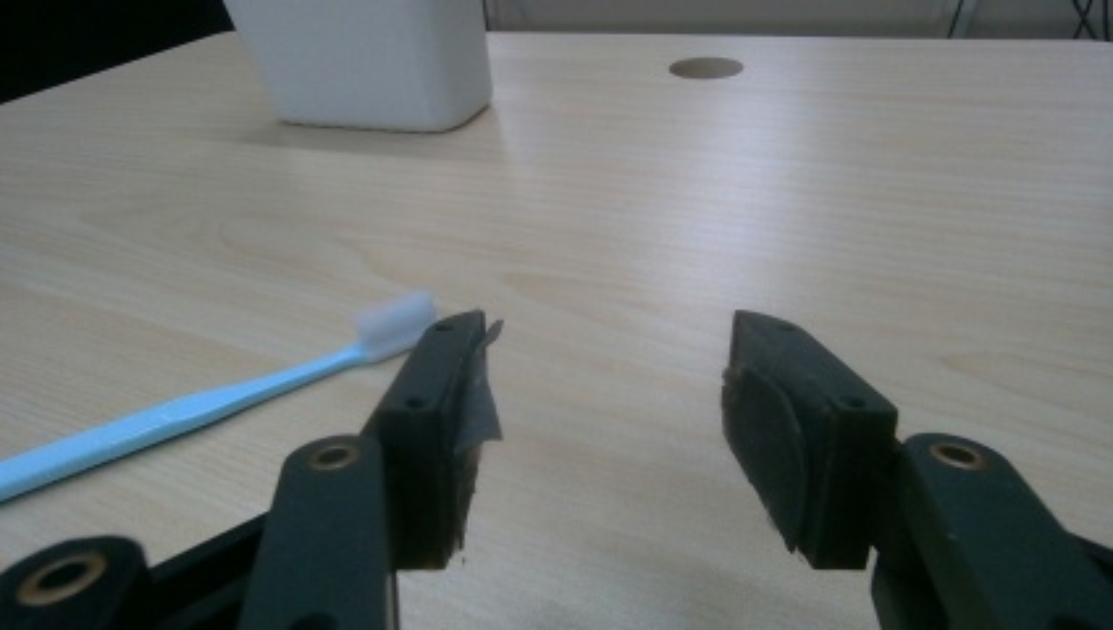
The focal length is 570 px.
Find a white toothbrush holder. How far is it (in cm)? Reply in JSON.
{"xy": [376, 64], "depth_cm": 31.3}
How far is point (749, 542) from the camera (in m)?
0.129
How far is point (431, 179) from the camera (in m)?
0.288
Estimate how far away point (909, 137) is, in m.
0.281
